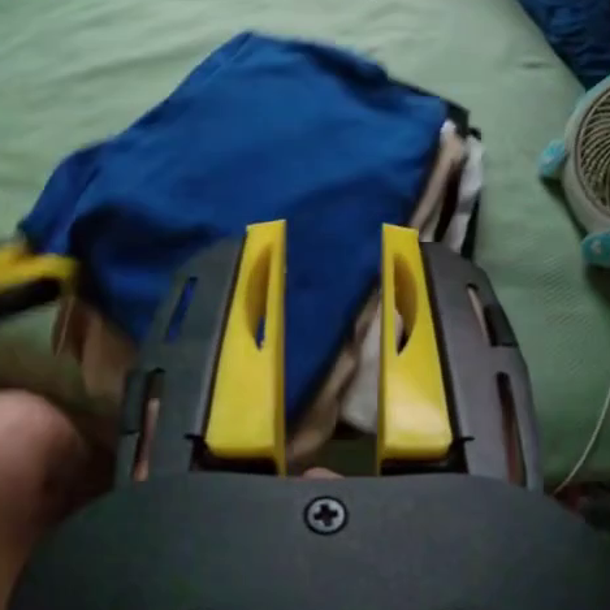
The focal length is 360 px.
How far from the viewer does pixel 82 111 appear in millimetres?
501

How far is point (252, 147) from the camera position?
245 mm

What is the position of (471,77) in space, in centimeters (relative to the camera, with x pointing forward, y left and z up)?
(59.9, -34.1, 46.0)

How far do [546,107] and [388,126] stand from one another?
0.615m

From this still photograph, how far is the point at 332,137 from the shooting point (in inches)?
10.02

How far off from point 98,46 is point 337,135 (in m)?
0.670

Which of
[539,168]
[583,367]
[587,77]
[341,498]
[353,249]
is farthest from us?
[587,77]

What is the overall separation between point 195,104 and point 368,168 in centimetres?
14.7

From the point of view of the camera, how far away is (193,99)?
252 millimetres

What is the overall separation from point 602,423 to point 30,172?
89.3 centimetres

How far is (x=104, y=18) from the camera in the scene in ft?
1.962

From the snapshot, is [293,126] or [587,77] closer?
[293,126]

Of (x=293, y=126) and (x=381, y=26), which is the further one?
(x=381, y=26)

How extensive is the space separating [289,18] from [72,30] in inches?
20.10

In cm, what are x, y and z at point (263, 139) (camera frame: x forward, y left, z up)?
(24.6, 3.2, 11.9)

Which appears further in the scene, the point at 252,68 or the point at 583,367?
the point at 583,367

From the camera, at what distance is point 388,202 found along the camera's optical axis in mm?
248

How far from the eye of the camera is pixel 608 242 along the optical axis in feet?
1.248

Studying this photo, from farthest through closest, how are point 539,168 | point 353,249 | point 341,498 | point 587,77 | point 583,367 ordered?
point 587,77, point 539,168, point 583,367, point 353,249, point 341,498

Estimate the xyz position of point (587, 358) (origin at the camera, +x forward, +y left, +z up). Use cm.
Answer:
(38.7, -36.2, -8.5)

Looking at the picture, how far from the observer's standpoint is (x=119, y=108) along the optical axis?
1.657ft

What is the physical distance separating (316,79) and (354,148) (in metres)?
0.081

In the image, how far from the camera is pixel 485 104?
22.35 inches
